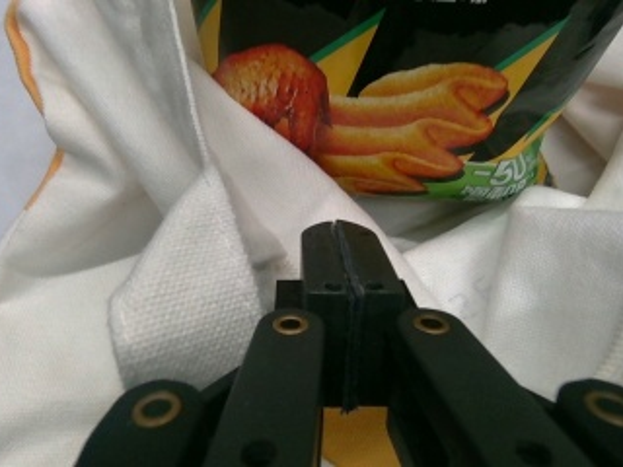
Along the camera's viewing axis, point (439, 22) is 11.1 cm out.
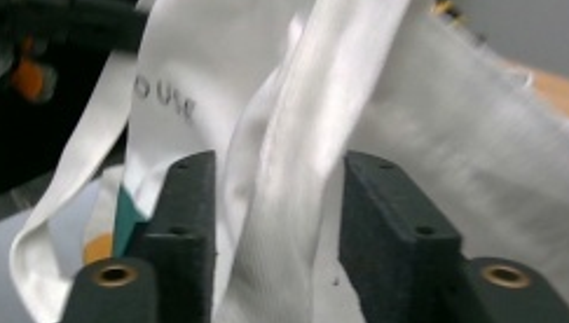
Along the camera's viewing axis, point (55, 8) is 23.2 cm out.
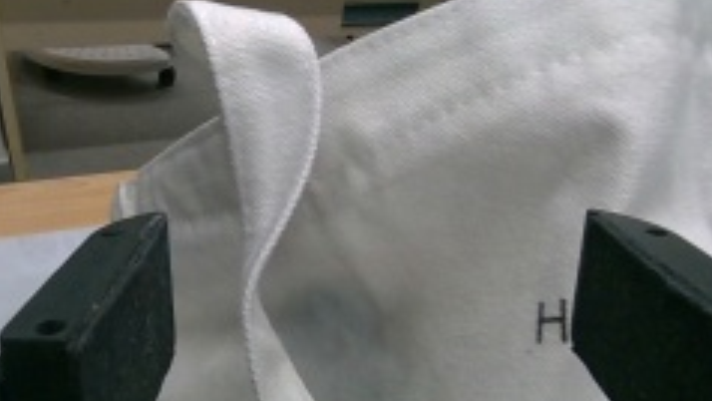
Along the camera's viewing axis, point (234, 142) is 13.6 cm out.
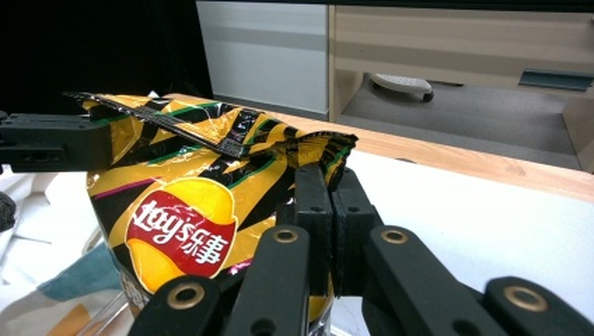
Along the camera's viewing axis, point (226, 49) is 168.0 cm out.
